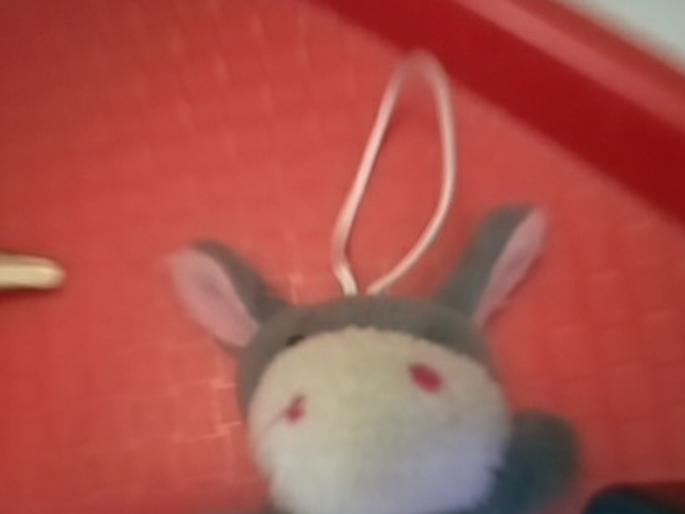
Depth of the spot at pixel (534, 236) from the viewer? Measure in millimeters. Roughly 107 mm
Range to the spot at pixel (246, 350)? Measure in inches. Roughly 4.0 in
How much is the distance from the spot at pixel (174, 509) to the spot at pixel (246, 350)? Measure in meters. Roughly 0.031 m
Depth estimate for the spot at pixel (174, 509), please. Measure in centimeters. Roughly 10.3 cm
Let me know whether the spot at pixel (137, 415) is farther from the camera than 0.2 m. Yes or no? No
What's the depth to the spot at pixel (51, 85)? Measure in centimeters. Roughly 12.6 cm
